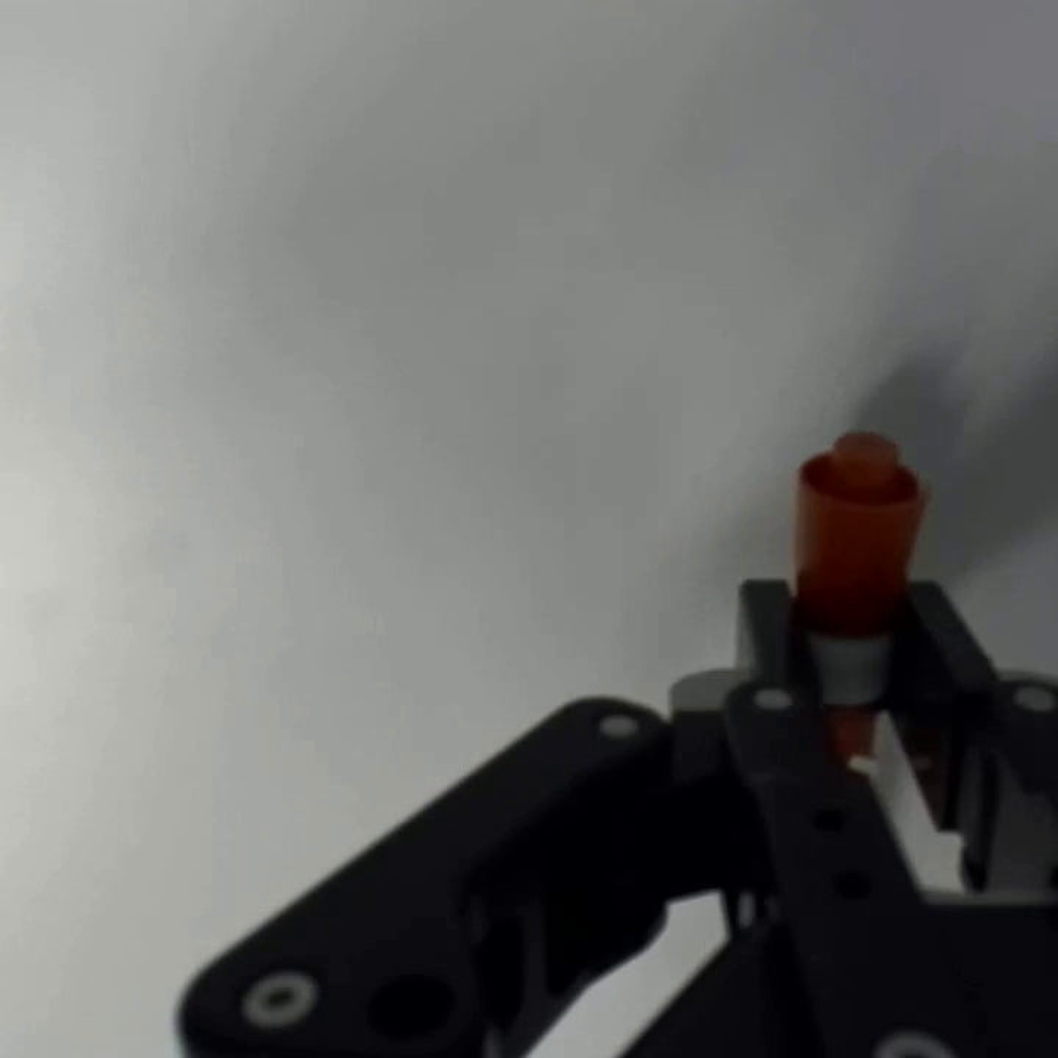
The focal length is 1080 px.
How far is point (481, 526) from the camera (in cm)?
19.0
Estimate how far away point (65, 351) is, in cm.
17.6
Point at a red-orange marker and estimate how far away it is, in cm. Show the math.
Location: (860, 490)
Edges: (795, 590), (901, 600)
Apparent span = √((901 − 795)² + (600 − 590)²) = 106 px
Physical span ≈ 1.6 cm
Depth = focal length × physical span / apparent span = 1080 × 1.6 / 106 = 16.3 cm
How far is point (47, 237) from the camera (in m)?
0.172
